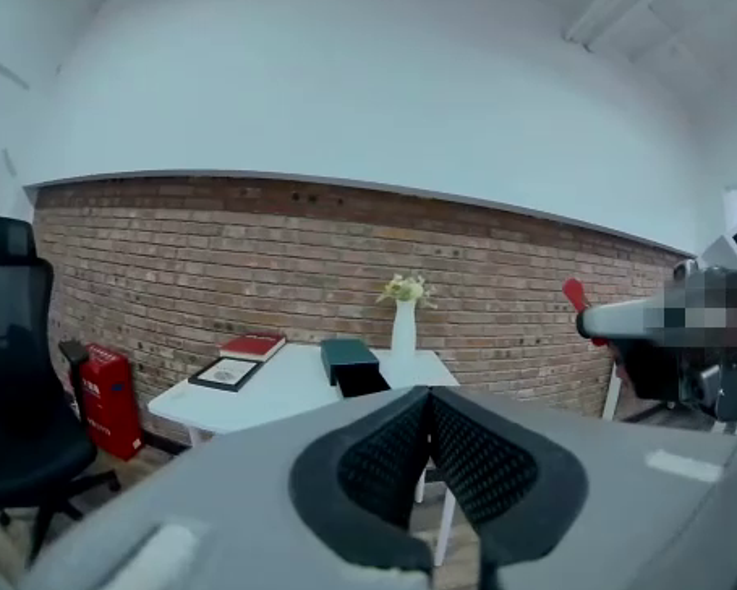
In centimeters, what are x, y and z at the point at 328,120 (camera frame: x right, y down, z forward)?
(-18.9, -68.2, 84.7)

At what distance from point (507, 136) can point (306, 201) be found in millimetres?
945

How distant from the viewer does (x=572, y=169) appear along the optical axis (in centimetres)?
84.0

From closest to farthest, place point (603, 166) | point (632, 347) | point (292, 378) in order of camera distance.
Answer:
point (632, 347), point (292, 378), point (603, 166)

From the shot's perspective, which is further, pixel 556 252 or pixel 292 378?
pixel 556 252

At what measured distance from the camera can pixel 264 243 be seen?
3.418ft

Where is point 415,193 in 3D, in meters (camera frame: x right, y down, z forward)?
(0.183, -0.416, 0.934)

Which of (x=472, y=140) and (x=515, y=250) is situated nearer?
(x=472, y=140)

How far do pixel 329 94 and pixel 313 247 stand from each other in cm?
64.6

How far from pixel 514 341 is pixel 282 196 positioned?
1285 millimetres

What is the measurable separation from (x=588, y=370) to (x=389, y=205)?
151.0 cm

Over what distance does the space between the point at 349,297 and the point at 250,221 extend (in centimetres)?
54.9

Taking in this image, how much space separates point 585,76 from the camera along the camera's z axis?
0.763 metres

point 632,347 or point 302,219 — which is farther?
point 302,219

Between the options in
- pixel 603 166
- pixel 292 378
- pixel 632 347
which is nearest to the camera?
pixel 632 347

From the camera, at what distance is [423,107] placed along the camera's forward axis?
2.728 feet

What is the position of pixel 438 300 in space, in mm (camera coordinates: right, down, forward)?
(307, 28, 1057)

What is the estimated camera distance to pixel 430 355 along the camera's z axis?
1004 mm

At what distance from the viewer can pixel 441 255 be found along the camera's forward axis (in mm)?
1039

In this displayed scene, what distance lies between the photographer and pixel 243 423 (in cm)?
49.8

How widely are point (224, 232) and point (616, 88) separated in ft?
8.285

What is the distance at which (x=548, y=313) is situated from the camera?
1060mm

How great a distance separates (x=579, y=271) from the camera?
1.036m
